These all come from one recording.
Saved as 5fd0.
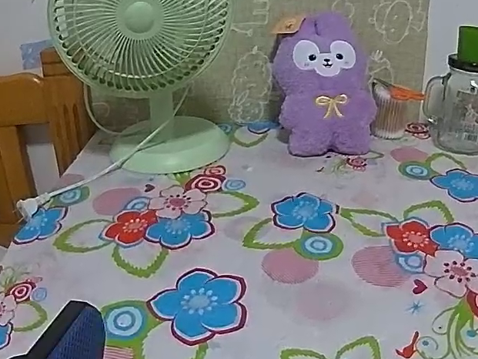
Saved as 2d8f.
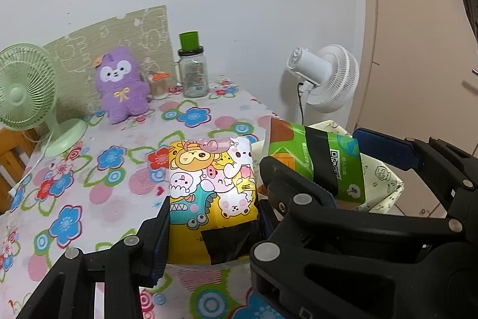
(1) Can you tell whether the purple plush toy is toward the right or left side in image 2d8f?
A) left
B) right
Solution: A) left
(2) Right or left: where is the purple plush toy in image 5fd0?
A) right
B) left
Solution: A) right
